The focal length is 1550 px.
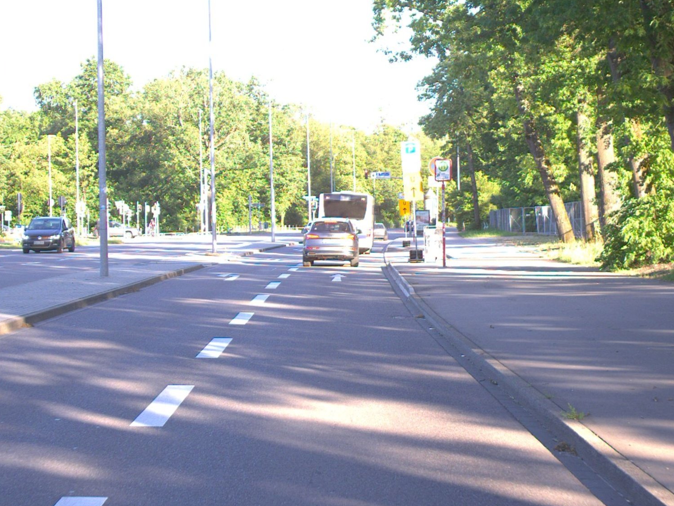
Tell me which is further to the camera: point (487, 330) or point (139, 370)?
point (487, 330)

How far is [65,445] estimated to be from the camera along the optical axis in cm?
1035

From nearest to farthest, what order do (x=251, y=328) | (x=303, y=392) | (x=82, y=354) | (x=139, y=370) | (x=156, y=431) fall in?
(x=156, y=431)
(x=303, y=392)
(x=139, y=370)
(x=82, y=354)
(x=251, y=328)

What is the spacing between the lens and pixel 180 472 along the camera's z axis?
372 inches

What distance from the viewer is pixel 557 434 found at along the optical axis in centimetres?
1128

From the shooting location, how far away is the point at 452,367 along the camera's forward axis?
16.2m

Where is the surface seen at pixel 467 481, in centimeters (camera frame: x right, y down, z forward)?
(77, 134, 913)

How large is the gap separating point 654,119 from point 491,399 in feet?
81.1

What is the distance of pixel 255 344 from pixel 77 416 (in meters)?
7.02

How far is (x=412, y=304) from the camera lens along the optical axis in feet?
90.8

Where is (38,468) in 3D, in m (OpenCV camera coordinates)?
(-1.83, 1.30, 9.44)

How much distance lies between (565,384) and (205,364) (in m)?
4.36

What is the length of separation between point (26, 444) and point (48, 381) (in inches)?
161

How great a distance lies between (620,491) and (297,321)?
14224 mm

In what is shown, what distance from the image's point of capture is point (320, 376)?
50.2 feet

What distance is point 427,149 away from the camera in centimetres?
4964

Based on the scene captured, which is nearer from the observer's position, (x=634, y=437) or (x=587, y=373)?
(x=634, y=437)

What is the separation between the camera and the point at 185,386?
46.6ft

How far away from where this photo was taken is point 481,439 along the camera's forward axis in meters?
10.9

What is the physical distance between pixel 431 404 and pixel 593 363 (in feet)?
8.90

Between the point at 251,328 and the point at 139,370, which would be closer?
the point at 139,370

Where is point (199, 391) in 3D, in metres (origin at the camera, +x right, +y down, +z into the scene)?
(-1.23, 1.22, 13.75)

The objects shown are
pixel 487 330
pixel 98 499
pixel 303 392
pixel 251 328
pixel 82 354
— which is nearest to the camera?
pixel 98 499
